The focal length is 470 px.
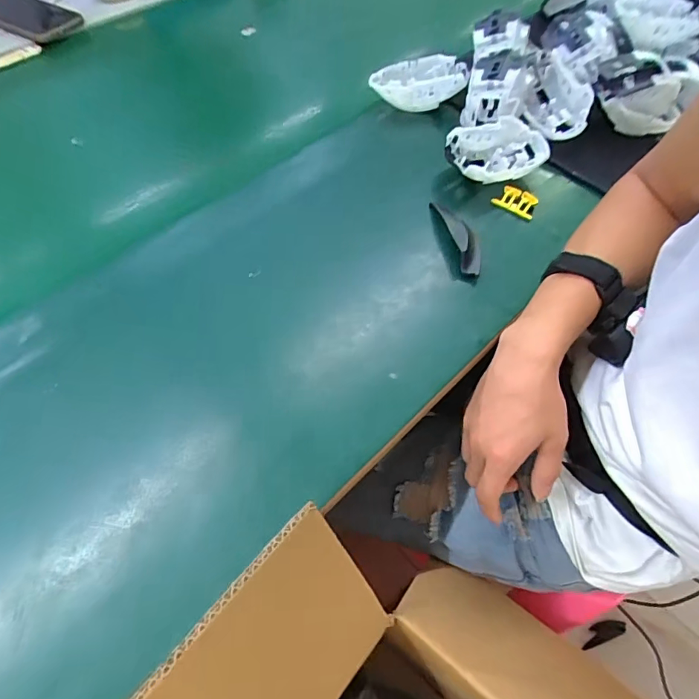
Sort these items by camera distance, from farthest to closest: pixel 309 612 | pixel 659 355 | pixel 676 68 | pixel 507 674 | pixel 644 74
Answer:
1. pixel 676 68
2. pixel 644 74
3. pixel 309 612
4. pixel 507 674
5. pixel 659 355

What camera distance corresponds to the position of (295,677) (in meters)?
0.402

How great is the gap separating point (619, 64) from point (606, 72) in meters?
0.022

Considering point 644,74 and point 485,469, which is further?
point 644,74

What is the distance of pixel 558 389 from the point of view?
0.372m

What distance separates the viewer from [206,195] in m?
0.694

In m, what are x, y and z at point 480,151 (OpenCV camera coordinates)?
(0.144, -0.218, 0.519)

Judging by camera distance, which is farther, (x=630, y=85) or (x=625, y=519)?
(x=630, y=85)

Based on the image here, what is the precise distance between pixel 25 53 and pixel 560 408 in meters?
0.748

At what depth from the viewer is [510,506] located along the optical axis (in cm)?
46.7

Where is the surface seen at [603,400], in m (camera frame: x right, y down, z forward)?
(0.215, 0.043, 0.400)

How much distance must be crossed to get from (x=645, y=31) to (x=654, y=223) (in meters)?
0.370

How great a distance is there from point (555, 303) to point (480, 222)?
132mm

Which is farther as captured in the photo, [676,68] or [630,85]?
[676,68]

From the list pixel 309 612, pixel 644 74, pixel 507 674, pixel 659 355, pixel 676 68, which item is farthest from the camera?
pixel 676 68

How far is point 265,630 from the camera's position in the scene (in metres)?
0.417

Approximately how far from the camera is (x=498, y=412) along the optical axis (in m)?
0.378

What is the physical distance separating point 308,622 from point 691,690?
0.938 meters

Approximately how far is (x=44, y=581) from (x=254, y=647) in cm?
49.9

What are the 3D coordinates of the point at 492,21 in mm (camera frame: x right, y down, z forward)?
(181, -414, 596)

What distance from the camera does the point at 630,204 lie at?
1.448 ft

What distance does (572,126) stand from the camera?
0.541 meters

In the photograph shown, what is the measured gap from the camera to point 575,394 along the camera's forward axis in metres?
0.431
